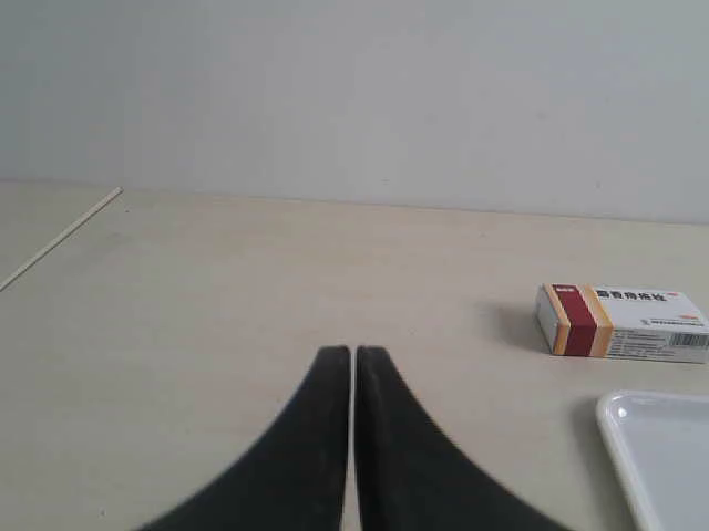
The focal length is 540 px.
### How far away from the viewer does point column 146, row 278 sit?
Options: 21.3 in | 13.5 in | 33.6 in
21.3 in

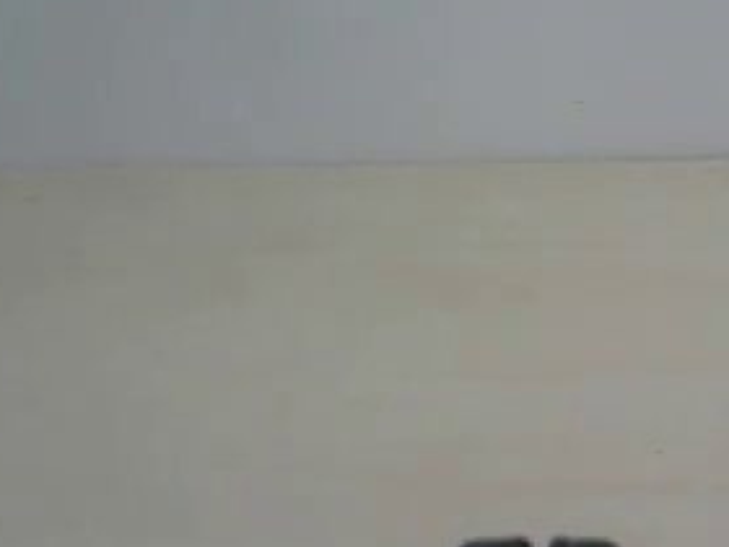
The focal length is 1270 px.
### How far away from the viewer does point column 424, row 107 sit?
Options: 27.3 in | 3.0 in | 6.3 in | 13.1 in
27.3 in

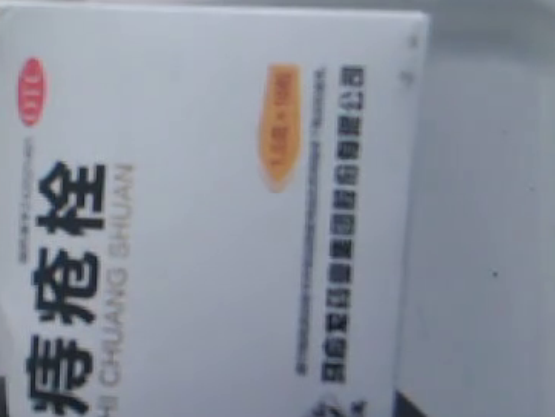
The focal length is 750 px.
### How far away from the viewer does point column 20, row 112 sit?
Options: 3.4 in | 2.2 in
3.4 in

